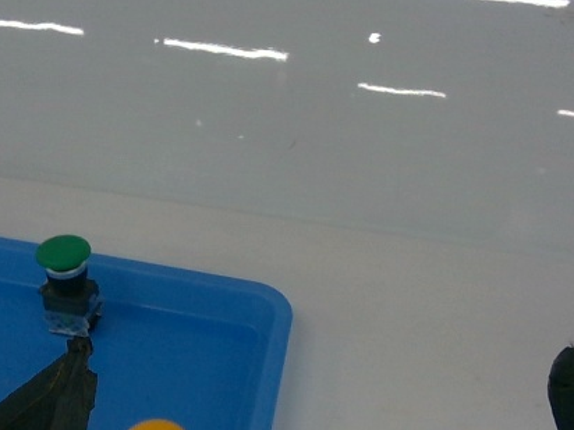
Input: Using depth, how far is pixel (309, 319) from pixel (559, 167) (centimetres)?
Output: I'd say 32.1 cm.
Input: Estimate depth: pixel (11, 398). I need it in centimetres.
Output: About 8.1 cm.
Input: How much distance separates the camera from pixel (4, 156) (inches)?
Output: Depth: 25.0 in.
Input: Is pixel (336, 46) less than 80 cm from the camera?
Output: Yes.
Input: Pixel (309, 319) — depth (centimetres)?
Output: The depth is 47.5 cm.
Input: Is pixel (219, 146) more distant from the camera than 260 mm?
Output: Yes.
